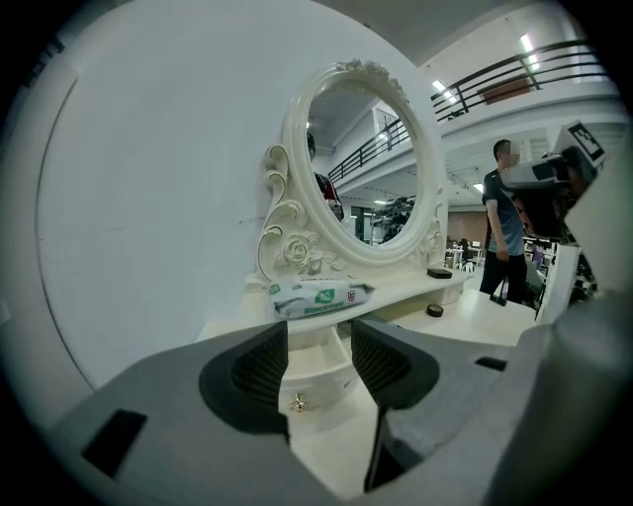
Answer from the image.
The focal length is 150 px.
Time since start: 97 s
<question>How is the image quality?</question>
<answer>The image is a bit soft, with fisheye distortion and dark corners.</answer>
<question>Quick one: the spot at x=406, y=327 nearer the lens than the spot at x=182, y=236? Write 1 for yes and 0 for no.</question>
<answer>0</answer>
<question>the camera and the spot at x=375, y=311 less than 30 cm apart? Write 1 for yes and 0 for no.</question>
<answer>0</answer>
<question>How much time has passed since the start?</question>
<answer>97 seconds</answer>
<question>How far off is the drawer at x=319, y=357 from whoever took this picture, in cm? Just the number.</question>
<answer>23.3</answer>
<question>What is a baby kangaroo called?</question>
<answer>A joey</answer>
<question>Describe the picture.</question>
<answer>A gripper faces a white vanity table with an ornate oval mirror and a white and green package on it, while a person stands in the large room behind.</answer>
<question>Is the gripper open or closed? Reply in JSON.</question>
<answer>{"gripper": "open"}</answer>
